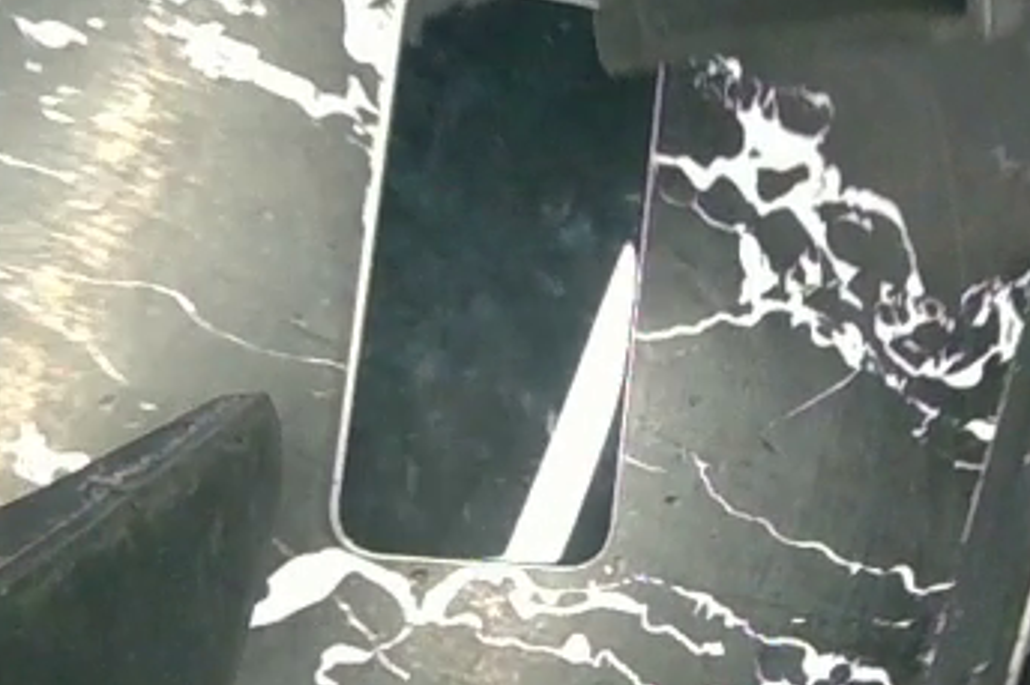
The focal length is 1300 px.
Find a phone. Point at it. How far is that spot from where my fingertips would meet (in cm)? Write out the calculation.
Where the fingertips would meet: at (654, 430), depth ~ 14.9 cm
Phone: at (516, 136), depth ~ 34.1 cm
Forward = object depth - fingertip depth = 34.1 - 14.9 = 19.2 cm
Right of the fingertips ~ -3.9 cm
Down from the fingertips ~ -5.5 cm
Total distance = sqrt(forward**2 + right**2 + down**2) = sqrt(19.2**2 + (-3.9)**2 + (-5.5)**2) = 20.3 cm
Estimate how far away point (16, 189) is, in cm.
29.8
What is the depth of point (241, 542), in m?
0.139
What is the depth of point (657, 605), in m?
0.342
